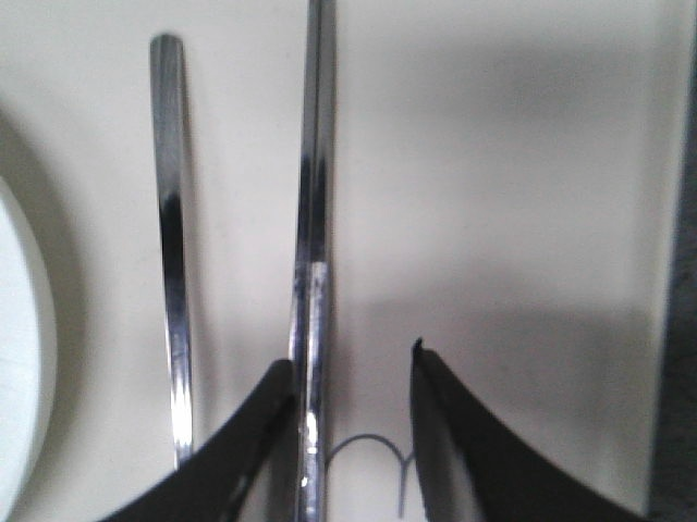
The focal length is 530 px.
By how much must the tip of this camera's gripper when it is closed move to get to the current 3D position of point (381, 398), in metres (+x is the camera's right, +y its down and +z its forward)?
(0.008, 0.012, 0.039)

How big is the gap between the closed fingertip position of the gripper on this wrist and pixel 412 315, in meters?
0.043

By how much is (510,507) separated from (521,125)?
4.48 inches

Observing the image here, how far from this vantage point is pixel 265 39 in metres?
0.157

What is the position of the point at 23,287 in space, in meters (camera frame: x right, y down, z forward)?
(-0.093, 0.011, 0.156)

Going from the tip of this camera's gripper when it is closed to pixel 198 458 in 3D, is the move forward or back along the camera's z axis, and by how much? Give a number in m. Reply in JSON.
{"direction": "back", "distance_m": 0.040}

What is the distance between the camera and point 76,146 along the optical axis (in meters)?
0.163

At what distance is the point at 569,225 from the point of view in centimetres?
15.0

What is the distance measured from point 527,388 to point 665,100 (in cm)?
8.7

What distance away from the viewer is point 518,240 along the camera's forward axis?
152mm

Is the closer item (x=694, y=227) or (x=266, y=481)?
(x=266, y=481)

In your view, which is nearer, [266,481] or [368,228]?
[266,481]

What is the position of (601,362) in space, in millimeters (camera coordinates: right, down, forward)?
(71, 32, 149)

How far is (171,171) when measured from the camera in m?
0.159

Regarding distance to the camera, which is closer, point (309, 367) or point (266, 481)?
point (266, 481)

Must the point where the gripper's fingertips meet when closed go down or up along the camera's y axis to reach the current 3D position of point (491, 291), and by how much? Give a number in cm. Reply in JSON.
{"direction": "up", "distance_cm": 2.0}

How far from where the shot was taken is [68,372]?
16.3 cm

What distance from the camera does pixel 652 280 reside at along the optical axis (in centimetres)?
14.7

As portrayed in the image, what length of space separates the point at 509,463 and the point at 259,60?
0.128 meters

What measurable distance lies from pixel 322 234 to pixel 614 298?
0.083 meters

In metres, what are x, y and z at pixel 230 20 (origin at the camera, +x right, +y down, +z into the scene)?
(-0.034, -0.067, 0.158)

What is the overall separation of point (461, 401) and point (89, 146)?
0.437 ft

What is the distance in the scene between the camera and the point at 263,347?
159mm

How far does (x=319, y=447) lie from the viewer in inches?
6.15

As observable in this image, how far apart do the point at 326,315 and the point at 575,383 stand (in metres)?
0.072
